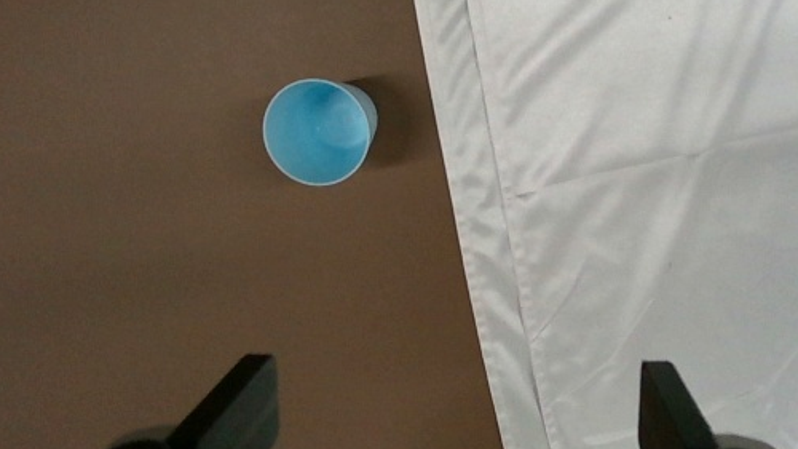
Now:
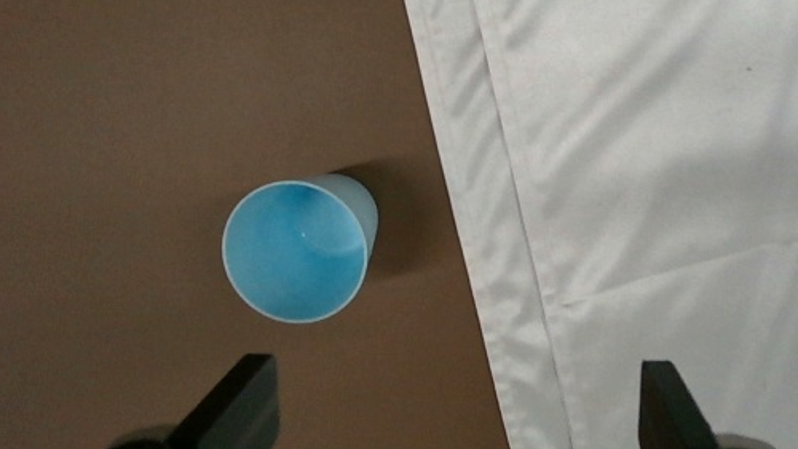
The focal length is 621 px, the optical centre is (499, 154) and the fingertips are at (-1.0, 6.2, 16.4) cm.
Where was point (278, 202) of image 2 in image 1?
[304, 98]
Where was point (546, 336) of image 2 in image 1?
[503, 219]
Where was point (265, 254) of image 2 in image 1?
[292, 140]
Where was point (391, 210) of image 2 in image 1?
[388, 115]
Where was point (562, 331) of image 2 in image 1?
[516, 216]
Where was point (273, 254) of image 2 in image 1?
[297, 141]
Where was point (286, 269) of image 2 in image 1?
[306, 151]
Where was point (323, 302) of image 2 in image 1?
[334, 173]
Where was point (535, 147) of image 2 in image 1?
[501, 71]
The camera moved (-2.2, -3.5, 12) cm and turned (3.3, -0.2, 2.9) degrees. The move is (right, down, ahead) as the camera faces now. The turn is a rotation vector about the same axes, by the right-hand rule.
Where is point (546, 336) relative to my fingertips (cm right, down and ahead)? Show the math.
Match in image 1: (503, 219)
Lens distortion: small
With the camera's turn undone = (503, 219) rotated by (-3.3, 0.2, -2.9) degrees = (509, 255)
Parallax in y = 255 - 336 = -81 px
Pixels from centre = 255 - 154 = 101 px
Depth = (focal length * move down - pixels from centre * move ahead) / parallax = (621 * (-3.5) - 101 * 12) / (-81) = (-2173.5 - 1212) / (-81) = -3385.5 / (-81) = 41.8 cm
Right of the camera = (x - centre x) * depth / focal length = (546 - 499) * 41.8 / 621 = 3.2 cm
Down from the camera = (y - centre y) * depth / focal length = (336 - 154) * 41.8 / 621 = 12.3 cm
From the fingertips = (right, down, depth) - fingertips = (3.2, 12.3, 41.8) - (-1.0, 6.2, 16.4) = (4.2, 6.1, 25.4) cm
Is that point where the fingertips would close? no
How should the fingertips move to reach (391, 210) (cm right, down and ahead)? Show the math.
Match in image 1: (388, 115)
Lens distortion: small
With the camera's turn undone = (388, 115) rotated by (-3.3, 0.2, -2.9) degrees = (389, 156)
Parallax in y = 156 - 210 = -54 px
Pixels from centre = 156 - 154 = 2 px
Depth = (focal length * move down - pixels from centre * move ahead) / parallax = (621 * (-3.5) - 2 * 12) / (-54) = (-2173.5 - 24) / (-54) = -2197.5 / (-54) = 40.7 cm
Right of the camera = (x - centre x) * depth / focal length = (391 - 499) * 40.7 / 621 = -7.1 cm
Down from the camera = (y - centre y) * depth / focal length = (210 - 154) * 40.7 / 621 = 3.7 cm
From the fingertips = (right, down, depth) - fingertips = (-7.1, 3.7, 40.7) - (-1.0, 6.2, 16.4) = (-6.1, -2.5, 24.3) cm
Is that point where the fingertips would close? no
